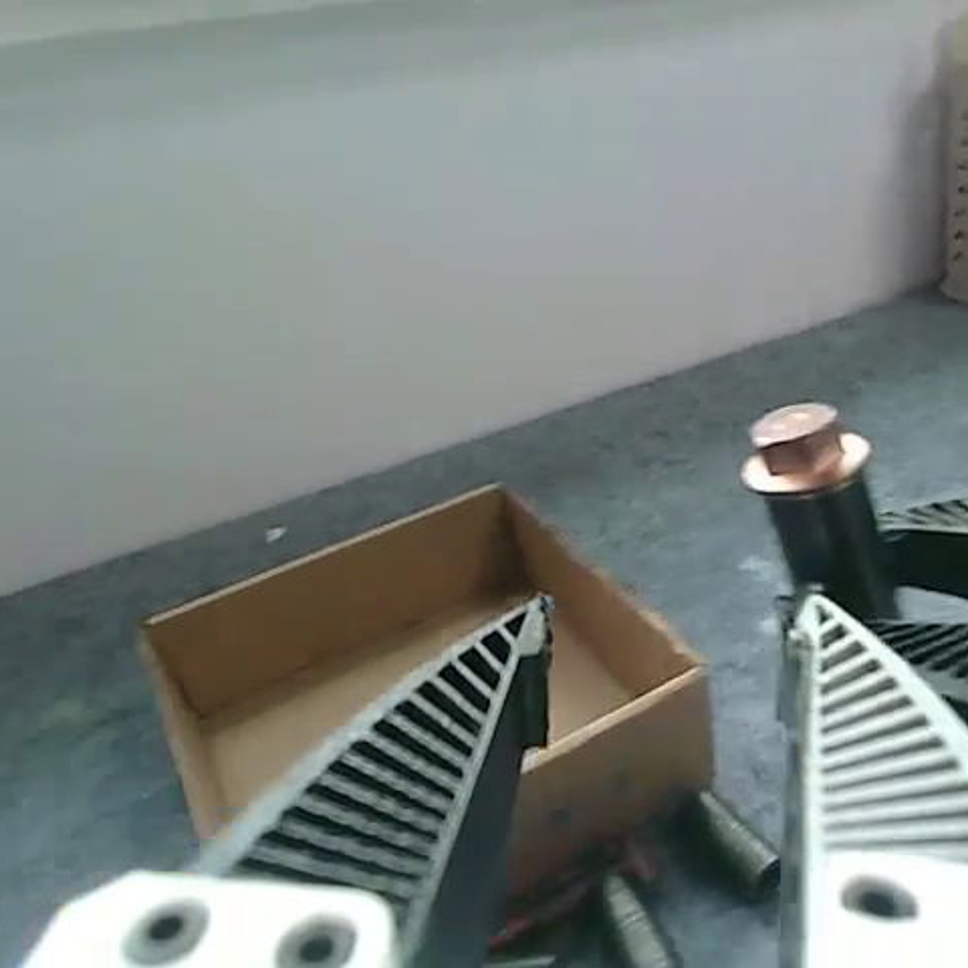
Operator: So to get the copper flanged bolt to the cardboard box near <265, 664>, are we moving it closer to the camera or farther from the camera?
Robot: Farther
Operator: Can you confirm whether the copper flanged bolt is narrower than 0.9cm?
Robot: No
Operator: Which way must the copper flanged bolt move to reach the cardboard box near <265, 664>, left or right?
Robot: Left
